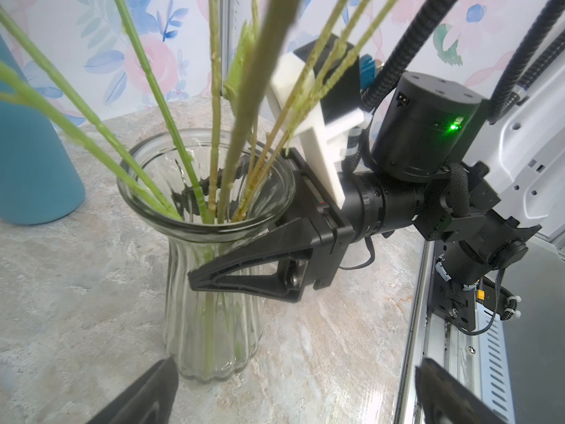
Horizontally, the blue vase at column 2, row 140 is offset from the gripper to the left.
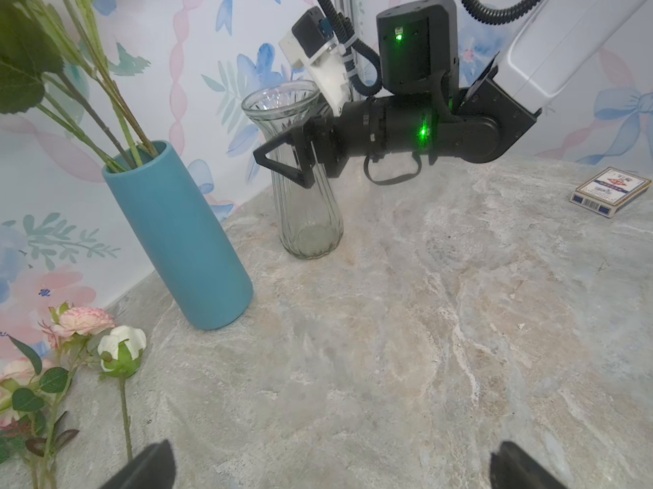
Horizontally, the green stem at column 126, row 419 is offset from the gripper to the left.
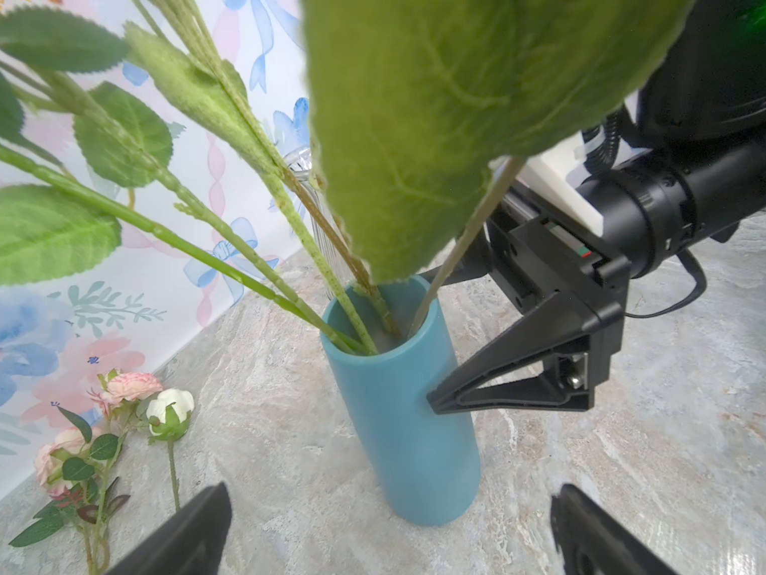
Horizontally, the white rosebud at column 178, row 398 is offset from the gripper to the left.
